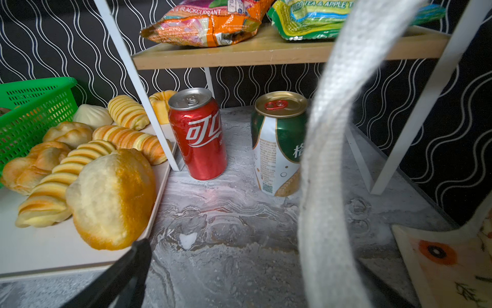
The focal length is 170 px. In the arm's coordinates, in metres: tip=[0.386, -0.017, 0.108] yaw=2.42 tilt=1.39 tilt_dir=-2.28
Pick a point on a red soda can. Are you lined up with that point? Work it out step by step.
Red soda can: pixel (197, 133)
Going straight down, the gripper lands at: (245, 303)
Gap right in the picture ≈ -0.046 m
Gap up in the picture ≈ 0.130 m
Picture right, in the arm's axes = (cos(yaw), sin(yaw)) = (cos(2.42), sin(2.42)) = (-0.751, 0.661)
Picture up, in the arm's axes = (-sin(yaw), cos(yaw)) = (-0.661, -0.751)
Move = gap right · picture right + gap up · picture up = -0.046 · (-0.751, 0.661) + 0.130 · (-0.661, -0.751) = (-0.051, -0.128) m
Goal = tip + move = (0.386, -0.017) + (-0.051, -0.128) = (0.335, -0.145) m
Length of the move = √((-0.051)² + (-0.128)²) = 0.138 m
Lined up (within 0.02 m)? 0.138 ≥ 0.02, so no
